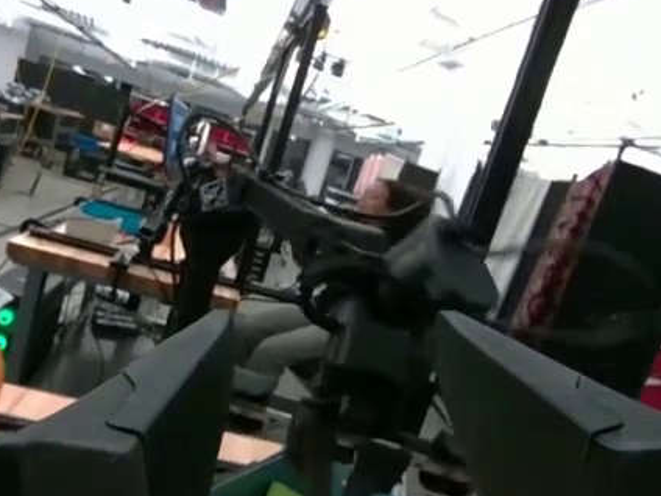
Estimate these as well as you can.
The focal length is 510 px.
Quick one: the spot at (109,5) or the spot at (91,219), which is farther out from the camera? -> spot at (109,5)
Not the pixel distance, the real one: how far is the spot at (130,272) from the spot at (109,5)? Use m. Leave out the unit. -> 4.44
Say how much deeper the spot at (247,272) sits than the spot at (385,298). Use m. Leave out the unit. -> 1.62
how far away is the spot at (585,83) from the camera in this shot
Use m. Leave out the unit. -> 4.07
Say whether the spot at (64,114) sits closer to the lens than the spot at (130,272) does. (Y/N) -> N.
Kindly provide the distance between the spot at (91,219) and the spot at (385,298). Use m. Leave out the unit. -> 1.88
